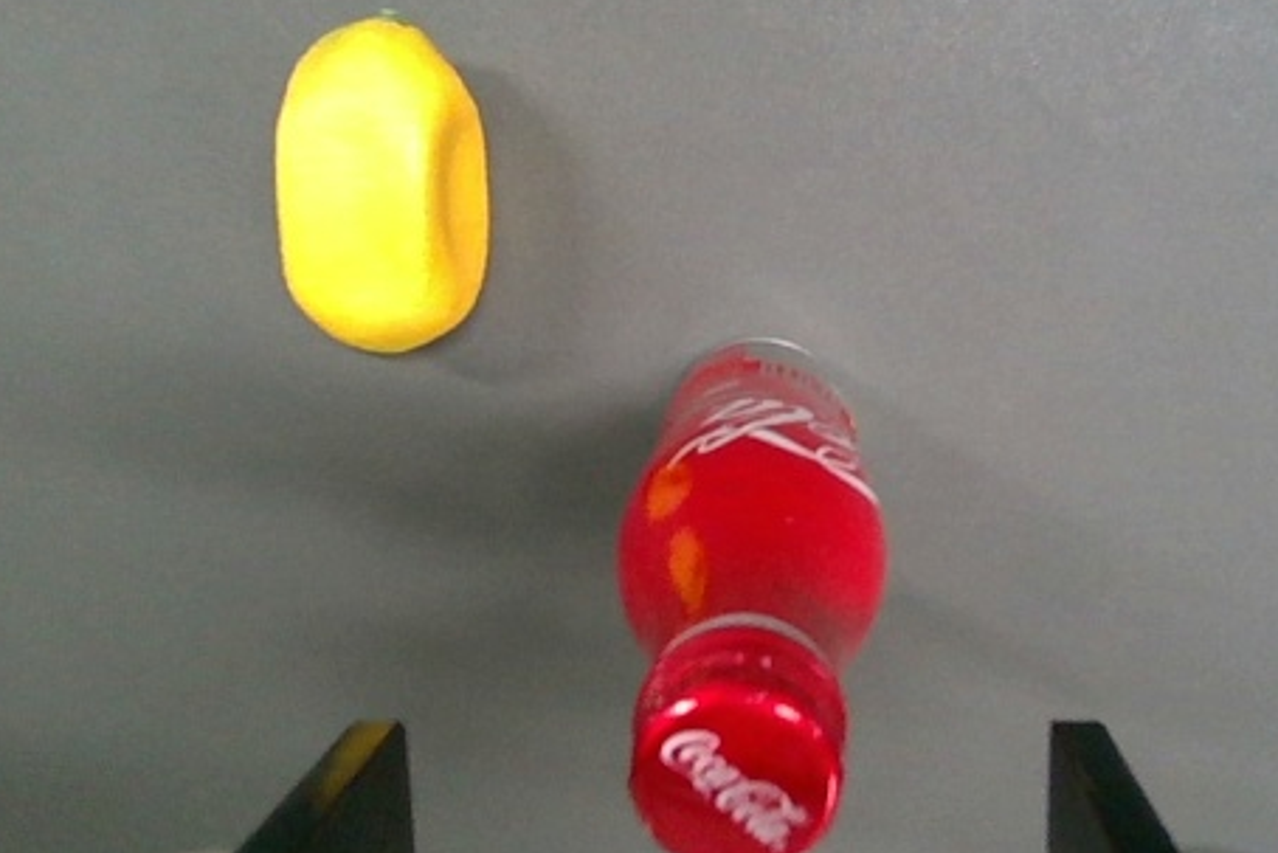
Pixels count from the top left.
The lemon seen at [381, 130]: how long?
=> 7.8 centimetres.
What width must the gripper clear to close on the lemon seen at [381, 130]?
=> 4.8 centimetres.
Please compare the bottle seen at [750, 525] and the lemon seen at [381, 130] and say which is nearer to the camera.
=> The bottle.
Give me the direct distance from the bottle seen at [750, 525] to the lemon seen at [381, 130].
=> 13.5 centimetres.
